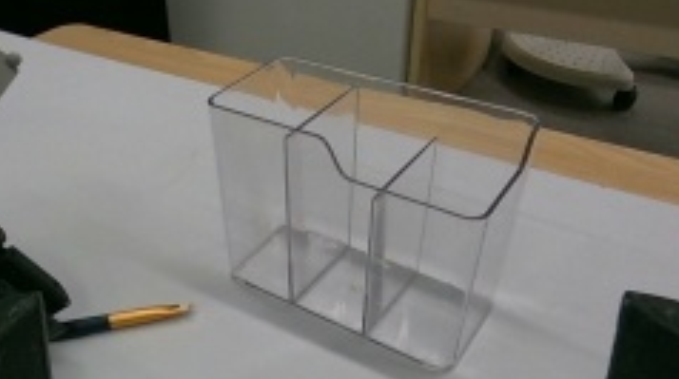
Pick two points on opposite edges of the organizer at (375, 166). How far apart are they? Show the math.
True span ≈ 11.1 cm
Opposite edges: (320, 315), (382, 81)
Span in pixels = √((382 − 320)² + (315 − 81)²) = 242 px
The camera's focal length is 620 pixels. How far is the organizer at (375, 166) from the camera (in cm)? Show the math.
Distance from the camera = focal length × true span ÷ span in pixels = 620 × 11.1 ÷ 242 = 28.4 cm
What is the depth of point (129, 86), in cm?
52.6
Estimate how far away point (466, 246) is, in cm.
22.9
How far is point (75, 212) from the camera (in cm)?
38.7
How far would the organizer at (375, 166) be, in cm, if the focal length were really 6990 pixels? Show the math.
Distance from the camera = focal length × true span ÷ span in pixels = 6990 × 11.1 ÷ 242 = 320.6 cm
